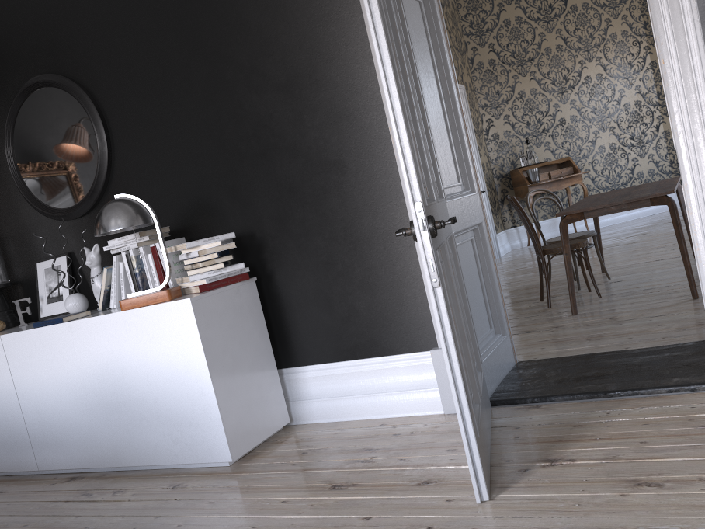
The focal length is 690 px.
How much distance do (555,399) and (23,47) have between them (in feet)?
12.7

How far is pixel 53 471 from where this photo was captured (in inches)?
161

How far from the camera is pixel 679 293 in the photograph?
16.4 ft

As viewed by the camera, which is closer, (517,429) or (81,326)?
(517,429)

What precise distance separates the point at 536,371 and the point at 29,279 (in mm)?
3457

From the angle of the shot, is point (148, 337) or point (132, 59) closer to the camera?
point (148, 337)

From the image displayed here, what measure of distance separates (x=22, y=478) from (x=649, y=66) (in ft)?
34.5

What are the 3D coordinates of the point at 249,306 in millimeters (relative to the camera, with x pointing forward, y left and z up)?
(3723, 558, -228)

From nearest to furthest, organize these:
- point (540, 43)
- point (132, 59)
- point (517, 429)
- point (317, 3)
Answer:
point (517, 429), point (317, 3), point (132, 59), point (540, 43)

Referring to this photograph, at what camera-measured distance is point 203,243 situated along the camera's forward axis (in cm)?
361

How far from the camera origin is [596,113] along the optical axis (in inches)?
428

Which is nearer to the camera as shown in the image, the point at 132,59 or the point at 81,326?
the point at 81,326

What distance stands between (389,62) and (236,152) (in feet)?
5.66

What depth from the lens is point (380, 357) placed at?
144 inches

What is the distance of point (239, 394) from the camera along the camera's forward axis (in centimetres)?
352

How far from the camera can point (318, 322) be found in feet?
12.4

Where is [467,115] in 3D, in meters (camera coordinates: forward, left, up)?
(9.84, -1.62, 2.11)

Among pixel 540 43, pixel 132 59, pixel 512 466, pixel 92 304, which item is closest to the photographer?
pixel 512 466

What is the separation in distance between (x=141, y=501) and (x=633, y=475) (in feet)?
7.23

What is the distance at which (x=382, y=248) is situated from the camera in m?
3.55

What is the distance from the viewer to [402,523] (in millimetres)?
2397

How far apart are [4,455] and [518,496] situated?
3277 mm

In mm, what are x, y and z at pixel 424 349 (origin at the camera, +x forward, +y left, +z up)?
(3538, -370, -436)
